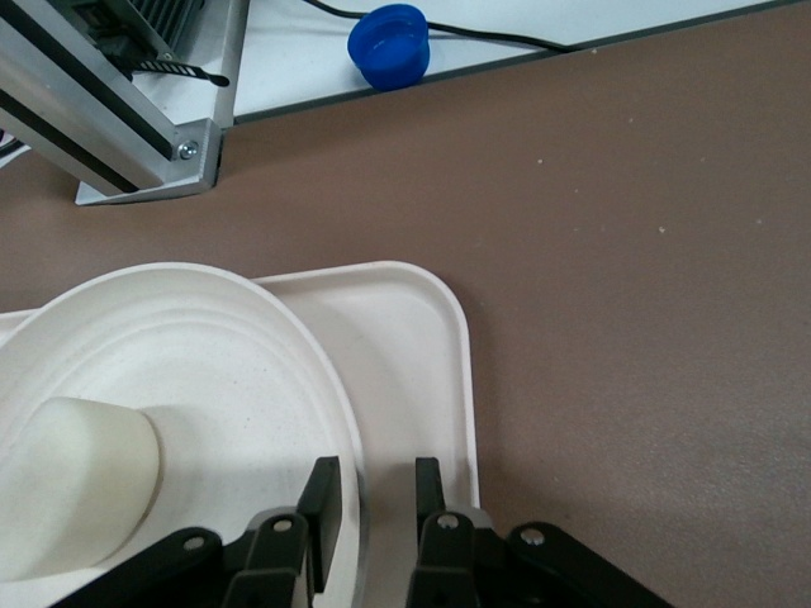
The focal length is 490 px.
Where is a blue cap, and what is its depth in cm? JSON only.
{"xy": [387, 44], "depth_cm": 25.3}
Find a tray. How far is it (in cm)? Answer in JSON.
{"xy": [389, 326], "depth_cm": 19.6}
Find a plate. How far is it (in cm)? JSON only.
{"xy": [190, 345], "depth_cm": 20.4}
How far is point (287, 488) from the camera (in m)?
0.176
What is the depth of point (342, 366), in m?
0.195
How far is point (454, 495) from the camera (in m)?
0.167
